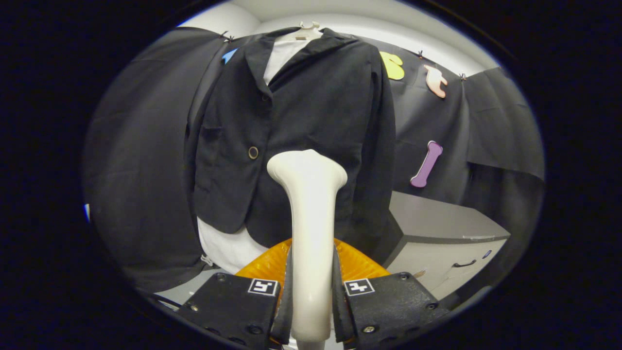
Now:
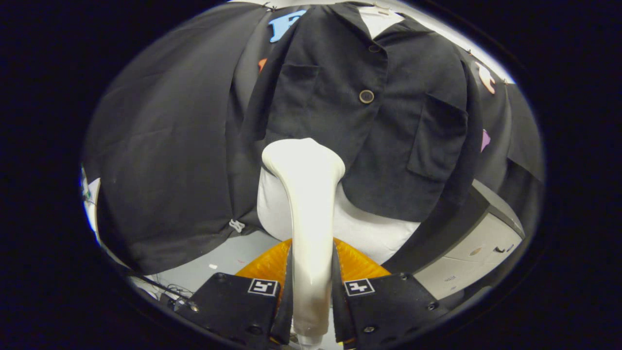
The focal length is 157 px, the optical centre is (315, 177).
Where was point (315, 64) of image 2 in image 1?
[219, 125]
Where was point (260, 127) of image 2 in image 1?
[194, 180]
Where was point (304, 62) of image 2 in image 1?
[213, 123]
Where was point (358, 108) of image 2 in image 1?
[248, 164]
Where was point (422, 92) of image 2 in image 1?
[303, 135]
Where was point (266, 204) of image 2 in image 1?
[206, 245]
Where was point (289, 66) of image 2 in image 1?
[203, 128]
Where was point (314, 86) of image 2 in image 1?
[218, 147]
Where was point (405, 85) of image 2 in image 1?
[287, 132]
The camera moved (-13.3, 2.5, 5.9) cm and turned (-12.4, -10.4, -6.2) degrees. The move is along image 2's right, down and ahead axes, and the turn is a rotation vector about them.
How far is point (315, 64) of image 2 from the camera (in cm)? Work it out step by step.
In image 1: (219, 125)
Lens distortion: too large to triangulate
Estimated depth ≈ 20.2 cm
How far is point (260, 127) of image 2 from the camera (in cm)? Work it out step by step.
In image 1: (194, 180)
Lens distortion: too large to triangulate
Estimated depth ≈ 29.8 cm
